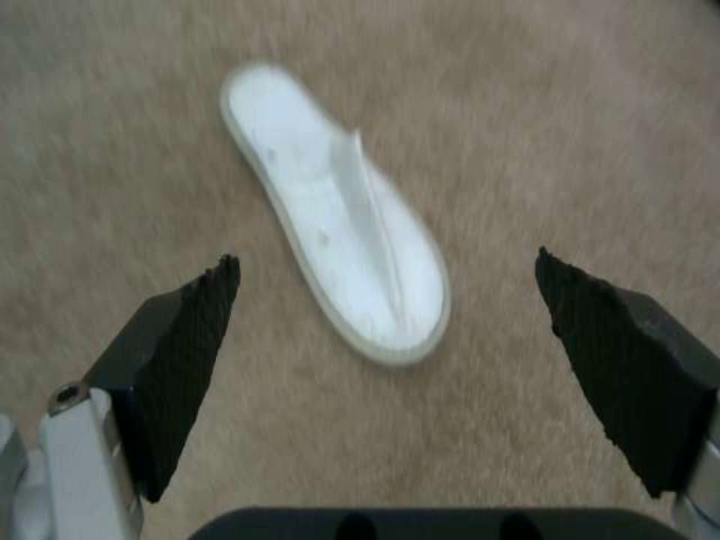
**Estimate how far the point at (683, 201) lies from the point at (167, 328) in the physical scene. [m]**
Around 0.541 m, point to point.

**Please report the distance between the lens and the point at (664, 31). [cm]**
Depth: 55.4 cm.

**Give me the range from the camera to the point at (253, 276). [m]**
Approximately 0.297 m.

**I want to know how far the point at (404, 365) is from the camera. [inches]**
It's roughly 11.4 in from the lens.

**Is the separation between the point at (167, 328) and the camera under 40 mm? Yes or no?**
No

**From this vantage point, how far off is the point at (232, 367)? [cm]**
Looks like 26.8 cm.

